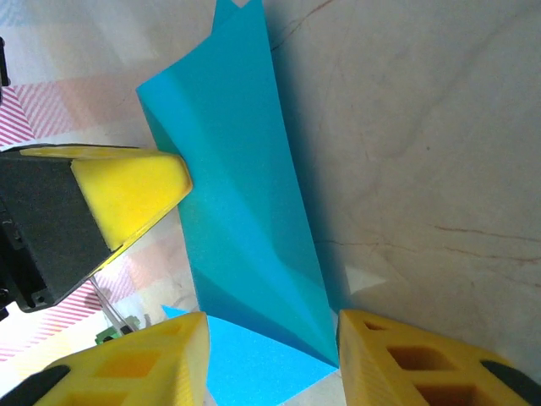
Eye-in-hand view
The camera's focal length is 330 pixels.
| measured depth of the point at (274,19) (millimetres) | 76 |
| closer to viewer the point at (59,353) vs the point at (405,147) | point at (405,147) |
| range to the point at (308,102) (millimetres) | 77 |
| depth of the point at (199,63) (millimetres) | 99 |
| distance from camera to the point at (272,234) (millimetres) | 101 |
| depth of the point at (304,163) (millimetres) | 85 |
